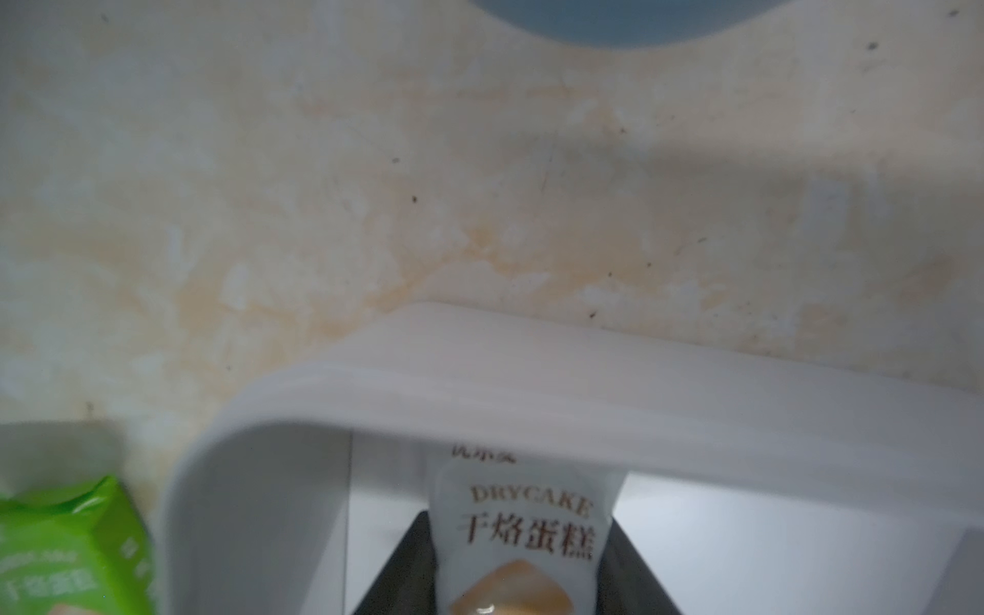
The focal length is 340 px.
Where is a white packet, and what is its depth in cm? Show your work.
Position in the image: (534, 536)
Edges: (431, 529), (609, 529)
Size in the image = 609 − 431 = 178 px
Actual size ≈ 3.6 cm
Distance from the camera = focal length × actual size / size in the image = 340 × 3.6 / 178 = 6.9 cm
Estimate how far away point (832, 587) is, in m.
0.10
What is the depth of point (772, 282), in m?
0.08
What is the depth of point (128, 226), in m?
0.09
